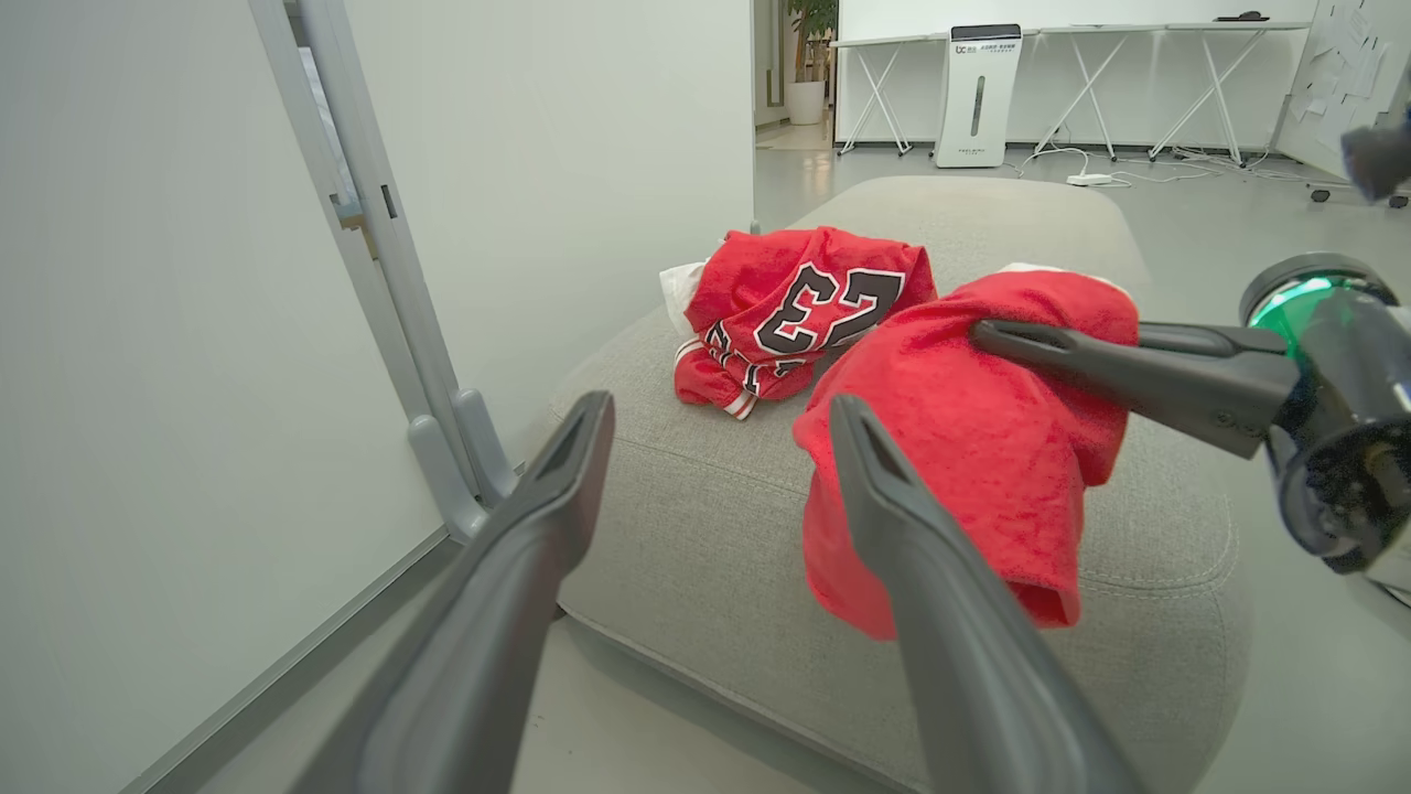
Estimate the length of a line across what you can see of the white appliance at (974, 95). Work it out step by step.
Real span ≈ 29.8 cm
Endpoints: (945, 92), (1010, 99)
Span in the image = √((1010 − 945)² + (99 − 92)²) = 65 px
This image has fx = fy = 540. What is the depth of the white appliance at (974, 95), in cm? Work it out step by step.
Depth = focal length × real span ÷ span in the image = 540 × 29.8 ÷ 65 = 247.6 cm
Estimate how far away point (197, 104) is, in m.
0.401
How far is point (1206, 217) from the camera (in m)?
1.846
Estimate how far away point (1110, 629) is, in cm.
27.8
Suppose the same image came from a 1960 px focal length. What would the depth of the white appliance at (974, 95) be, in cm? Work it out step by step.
Depth = focal length × real span ÷ span in the image = 1960 × 29.8 ÷ 65 = 898.6 cm
